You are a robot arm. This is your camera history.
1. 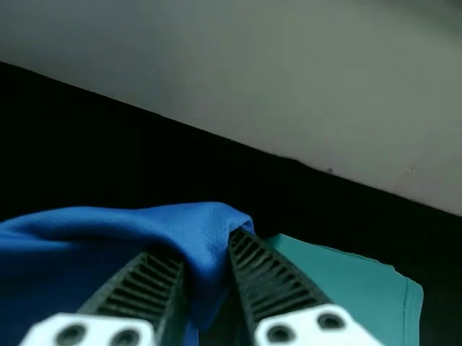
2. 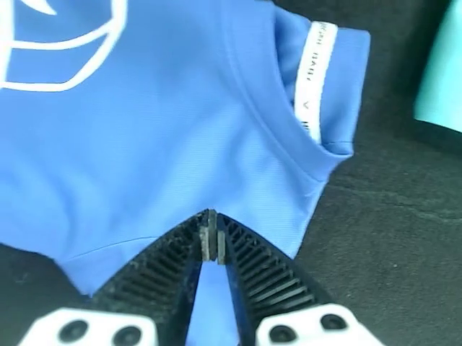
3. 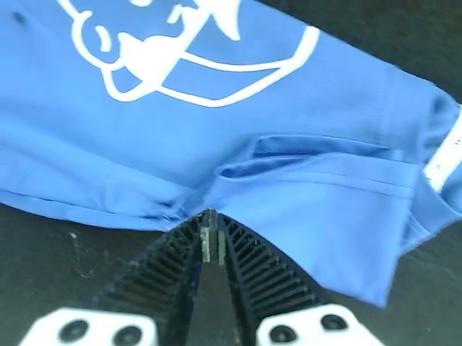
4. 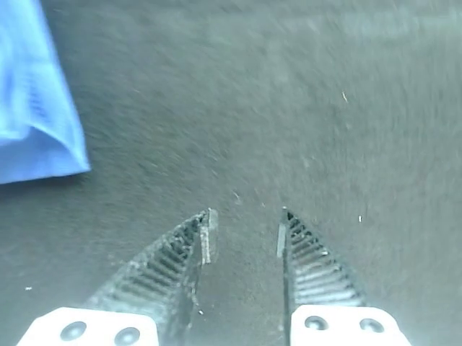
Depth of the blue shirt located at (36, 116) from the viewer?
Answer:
0.150 m
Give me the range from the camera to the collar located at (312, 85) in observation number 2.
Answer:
0.153 m
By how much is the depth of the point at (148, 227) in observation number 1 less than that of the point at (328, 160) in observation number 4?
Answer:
0.053 m
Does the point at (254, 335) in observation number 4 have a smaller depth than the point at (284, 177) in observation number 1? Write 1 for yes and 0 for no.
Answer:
1
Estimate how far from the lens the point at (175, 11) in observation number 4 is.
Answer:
0.152 m
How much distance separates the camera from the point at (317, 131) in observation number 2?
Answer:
0.158 m
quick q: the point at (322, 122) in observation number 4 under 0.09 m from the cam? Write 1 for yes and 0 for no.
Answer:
0
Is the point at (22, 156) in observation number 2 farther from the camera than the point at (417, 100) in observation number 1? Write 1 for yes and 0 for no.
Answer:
0
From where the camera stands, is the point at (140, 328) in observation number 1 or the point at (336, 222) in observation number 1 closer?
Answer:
the point at (140, 328) in observation number 1
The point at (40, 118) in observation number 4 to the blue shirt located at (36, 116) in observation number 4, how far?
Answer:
0.002 m
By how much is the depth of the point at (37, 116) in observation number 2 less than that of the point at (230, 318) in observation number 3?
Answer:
0.061 m
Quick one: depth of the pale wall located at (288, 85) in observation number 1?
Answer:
0.342 m
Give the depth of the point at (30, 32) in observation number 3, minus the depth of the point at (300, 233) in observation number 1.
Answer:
-0.191 m
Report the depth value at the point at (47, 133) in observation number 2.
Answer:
0.178 m
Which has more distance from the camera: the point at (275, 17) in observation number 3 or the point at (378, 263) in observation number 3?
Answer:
the point at (378, 263) in observation number 3
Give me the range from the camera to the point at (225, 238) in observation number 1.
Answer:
0.116 m
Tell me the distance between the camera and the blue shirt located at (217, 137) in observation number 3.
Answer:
0.193 m
